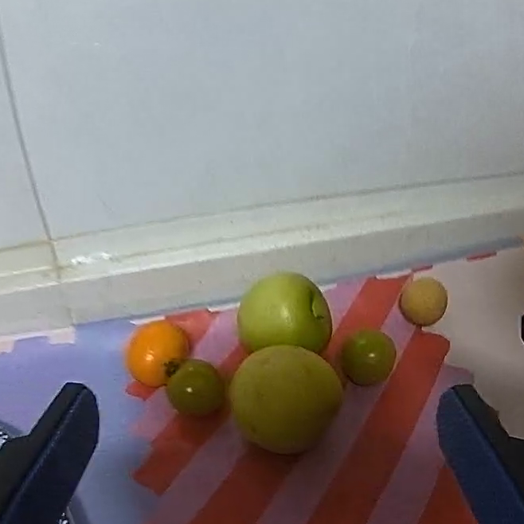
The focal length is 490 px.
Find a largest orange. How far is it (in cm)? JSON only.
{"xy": [160, 347], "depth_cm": 24.3}
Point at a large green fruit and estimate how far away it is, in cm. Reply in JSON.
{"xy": [283, 393], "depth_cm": 19.7}
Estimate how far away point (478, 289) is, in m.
0.30
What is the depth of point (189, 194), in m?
0.27
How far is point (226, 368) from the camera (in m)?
0.26
